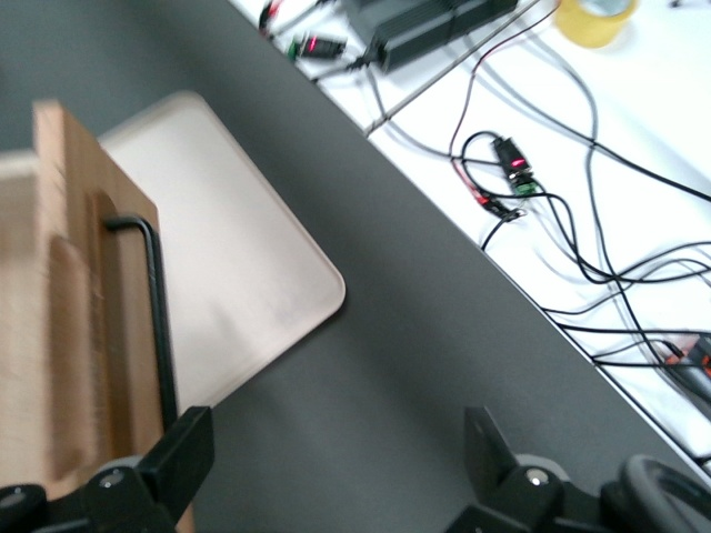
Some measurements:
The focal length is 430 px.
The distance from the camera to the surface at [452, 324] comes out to 21.0 in.
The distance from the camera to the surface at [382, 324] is 20.9 in.
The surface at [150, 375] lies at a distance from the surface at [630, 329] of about 21.5 in.
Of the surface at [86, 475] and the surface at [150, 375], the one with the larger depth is the surface at [150, 375].
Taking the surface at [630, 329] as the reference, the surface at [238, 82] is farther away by 3.7 in.
